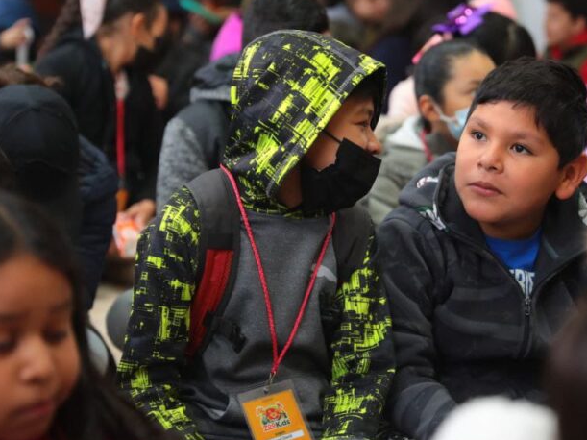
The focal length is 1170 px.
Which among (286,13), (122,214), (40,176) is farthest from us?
(122,214)

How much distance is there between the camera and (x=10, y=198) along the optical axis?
150 cm

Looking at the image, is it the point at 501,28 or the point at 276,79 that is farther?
the point at 501,28

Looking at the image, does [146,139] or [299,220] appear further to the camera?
[146,139]

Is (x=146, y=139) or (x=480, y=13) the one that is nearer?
(x=480, y=13)

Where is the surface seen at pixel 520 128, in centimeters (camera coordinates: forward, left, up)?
(229, -45, 18)

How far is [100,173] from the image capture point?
310 centimetres

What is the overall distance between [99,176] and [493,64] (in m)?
1.18

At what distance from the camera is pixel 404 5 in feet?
24.3

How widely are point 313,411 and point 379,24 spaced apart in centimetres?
525

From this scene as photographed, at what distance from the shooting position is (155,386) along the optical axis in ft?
6.85

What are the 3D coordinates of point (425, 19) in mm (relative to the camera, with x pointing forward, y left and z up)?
(5573, -630, 960)

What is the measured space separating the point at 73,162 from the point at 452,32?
147 cm

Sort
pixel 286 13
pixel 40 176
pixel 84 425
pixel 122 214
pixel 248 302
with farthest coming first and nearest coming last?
1. pixel 122 214
2. pixel 286 13
3. pixel 40 176
4. pixel 248 302
5. pixel 84 425

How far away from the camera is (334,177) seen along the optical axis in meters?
2.16

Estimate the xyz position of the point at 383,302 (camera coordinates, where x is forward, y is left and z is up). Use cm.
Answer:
(225, -17, -16)

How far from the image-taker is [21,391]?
140 centimetres

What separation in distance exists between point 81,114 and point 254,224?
1.92 meters

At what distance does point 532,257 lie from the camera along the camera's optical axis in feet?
7.68

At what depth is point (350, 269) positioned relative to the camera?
7.31ft

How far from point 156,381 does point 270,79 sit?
591 millimetres

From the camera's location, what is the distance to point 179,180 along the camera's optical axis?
129 inches

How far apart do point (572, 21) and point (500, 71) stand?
3813mm
